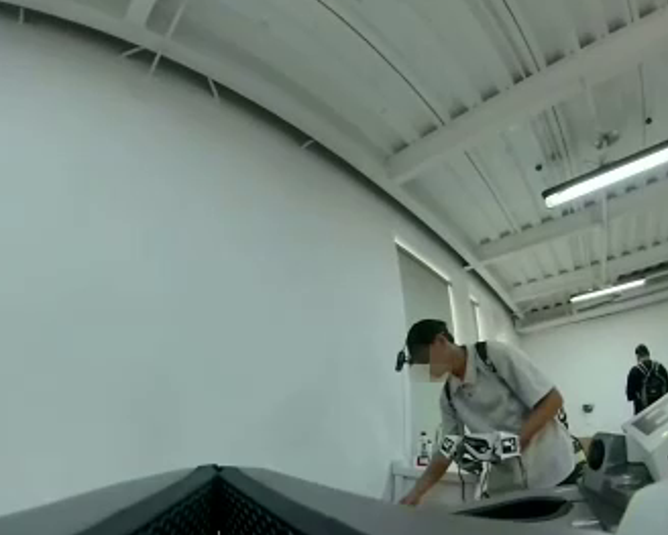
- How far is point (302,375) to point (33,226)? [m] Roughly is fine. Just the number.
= 1.2
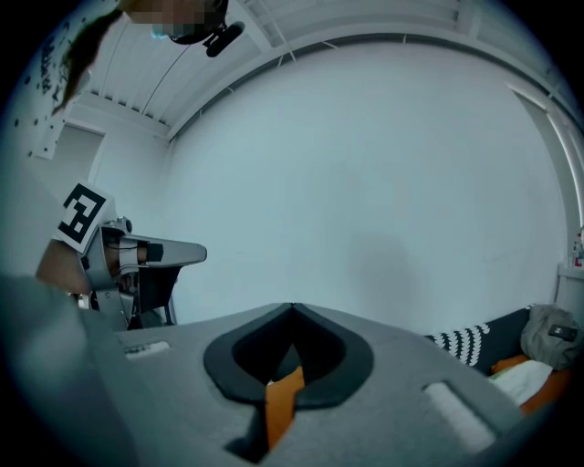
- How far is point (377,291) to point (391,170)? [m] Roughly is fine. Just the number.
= 0.5
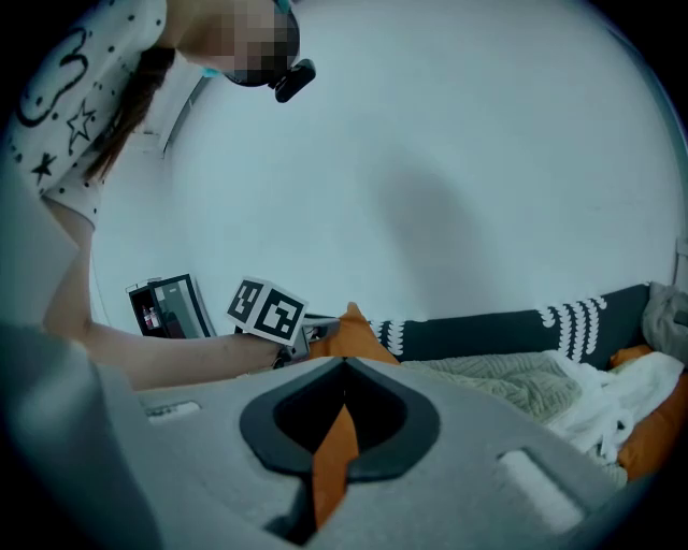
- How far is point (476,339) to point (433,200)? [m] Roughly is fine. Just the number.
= 0.4
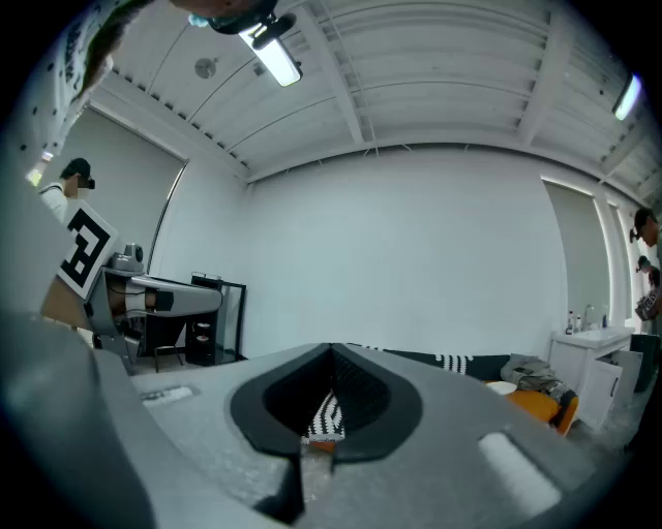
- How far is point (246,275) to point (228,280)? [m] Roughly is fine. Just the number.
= 0.4
